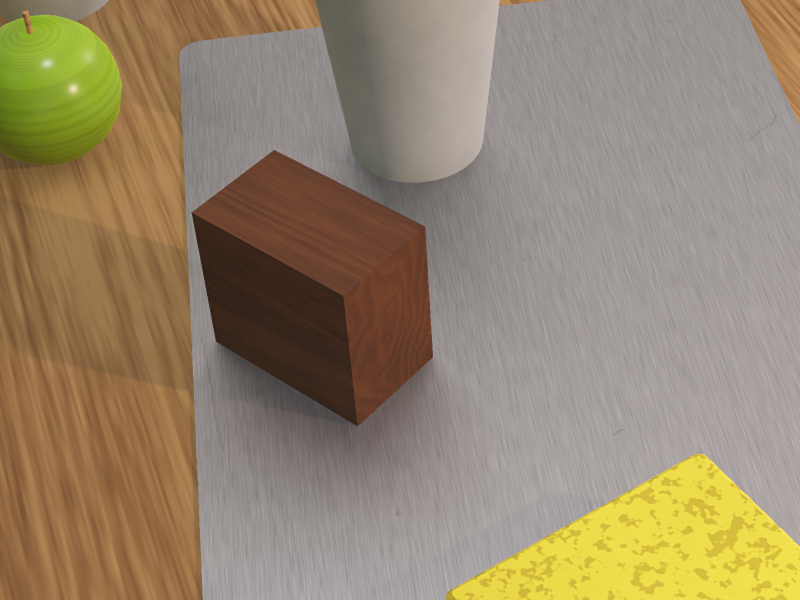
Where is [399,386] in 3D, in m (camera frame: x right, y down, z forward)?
(0.000, 0.032, 0.622)

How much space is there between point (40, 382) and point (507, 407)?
0.582ft

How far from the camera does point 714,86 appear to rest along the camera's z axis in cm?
74.3

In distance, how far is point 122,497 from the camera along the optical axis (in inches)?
23.39

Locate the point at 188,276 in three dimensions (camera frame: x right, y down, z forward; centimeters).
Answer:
(-8.5, -0.9, 67.5)

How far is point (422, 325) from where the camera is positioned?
61.6 centimetres

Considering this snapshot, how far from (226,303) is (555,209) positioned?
150 mm

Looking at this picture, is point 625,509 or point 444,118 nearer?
point 625,509

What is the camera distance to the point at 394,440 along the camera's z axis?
1.983 feet

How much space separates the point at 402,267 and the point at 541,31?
9.17 inches

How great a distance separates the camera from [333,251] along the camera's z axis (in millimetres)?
581

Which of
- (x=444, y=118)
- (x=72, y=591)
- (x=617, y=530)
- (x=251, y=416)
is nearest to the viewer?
(x=617, y=530)

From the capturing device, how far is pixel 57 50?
694mm

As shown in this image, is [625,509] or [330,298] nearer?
[625,509]

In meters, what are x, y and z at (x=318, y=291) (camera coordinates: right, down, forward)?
(-0.028, -0.003, 0.573)

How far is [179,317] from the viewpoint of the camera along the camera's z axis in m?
0.658

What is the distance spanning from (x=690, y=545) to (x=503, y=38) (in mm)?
328

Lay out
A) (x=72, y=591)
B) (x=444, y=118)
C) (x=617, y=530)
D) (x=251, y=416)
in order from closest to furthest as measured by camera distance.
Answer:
(x=617, y=530)
(x=72, y=591)
(x=251, y=416)
(x=444, y=118)

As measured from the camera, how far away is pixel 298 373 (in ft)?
2.023

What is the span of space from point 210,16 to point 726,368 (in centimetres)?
32.4

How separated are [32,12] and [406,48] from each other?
0.239 m

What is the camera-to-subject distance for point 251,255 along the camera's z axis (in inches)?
23.20

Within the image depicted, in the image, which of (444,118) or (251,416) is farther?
(444,118)
